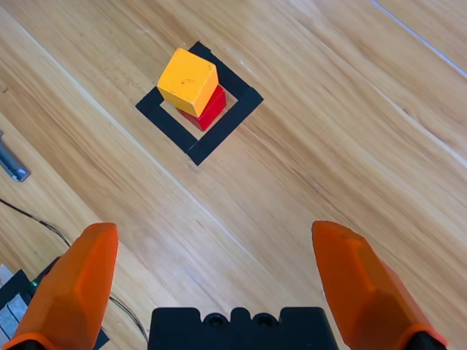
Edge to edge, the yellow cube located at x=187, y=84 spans 4.7 centimeters.
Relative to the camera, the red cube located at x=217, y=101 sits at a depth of 34.4 centimeters.
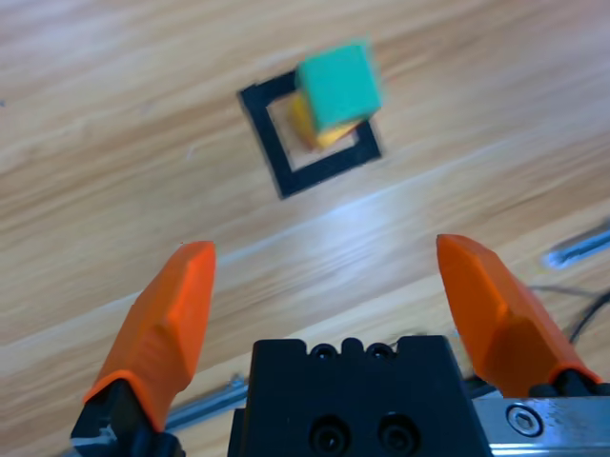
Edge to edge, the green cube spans 4.3 centimeters.
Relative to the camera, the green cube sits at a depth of 21.7 centimeters.
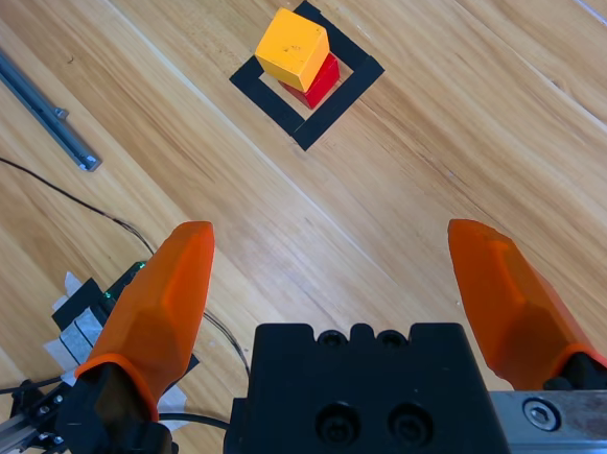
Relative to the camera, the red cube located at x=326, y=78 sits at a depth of 34.5 centimeters.
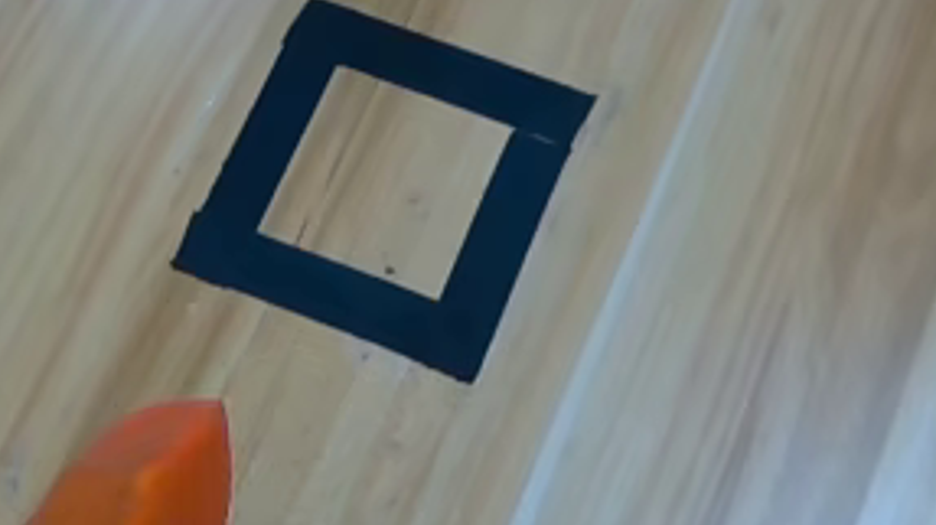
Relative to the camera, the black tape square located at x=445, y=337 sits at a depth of 38.8 centimeters.
